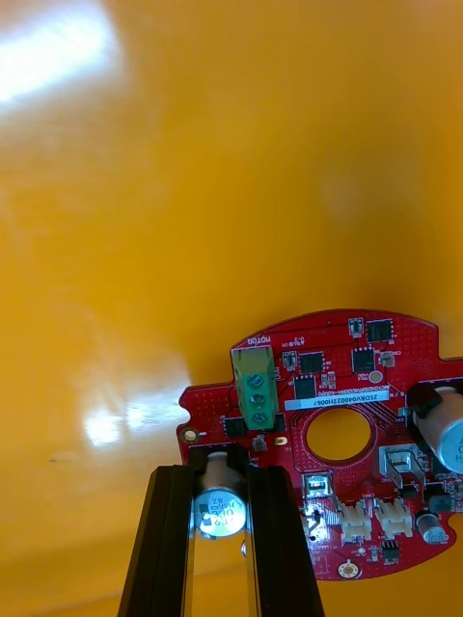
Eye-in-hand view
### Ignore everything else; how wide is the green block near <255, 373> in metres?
0.010

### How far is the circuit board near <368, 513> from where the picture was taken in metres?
0.117

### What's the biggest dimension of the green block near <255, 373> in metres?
0.024

